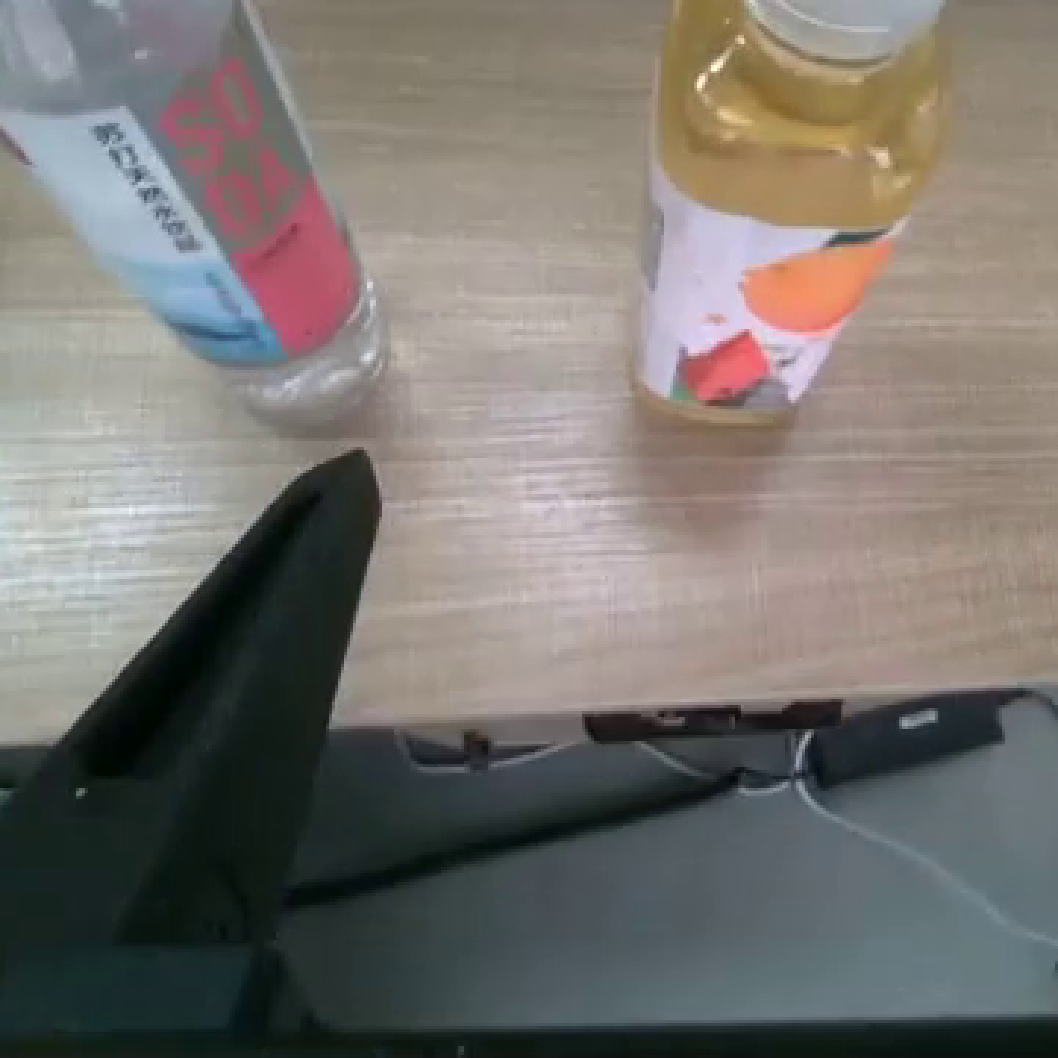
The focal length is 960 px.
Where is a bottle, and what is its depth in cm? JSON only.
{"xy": [124, 89], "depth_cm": 16.6}
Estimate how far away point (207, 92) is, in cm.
17.6
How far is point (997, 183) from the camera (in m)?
0.36
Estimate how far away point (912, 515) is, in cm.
32.8
